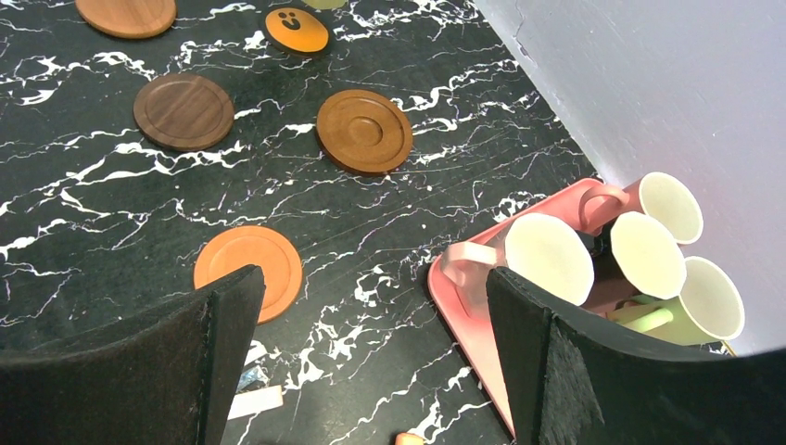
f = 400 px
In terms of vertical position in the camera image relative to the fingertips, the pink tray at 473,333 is further down.
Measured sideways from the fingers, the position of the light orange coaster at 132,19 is 259mm left.
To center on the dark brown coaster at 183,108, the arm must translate left.
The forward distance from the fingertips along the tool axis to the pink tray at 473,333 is 91mm.
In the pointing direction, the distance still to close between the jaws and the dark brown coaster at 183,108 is 261mm.
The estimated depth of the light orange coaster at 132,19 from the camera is 412mm.
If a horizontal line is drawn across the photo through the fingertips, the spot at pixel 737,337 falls below it.
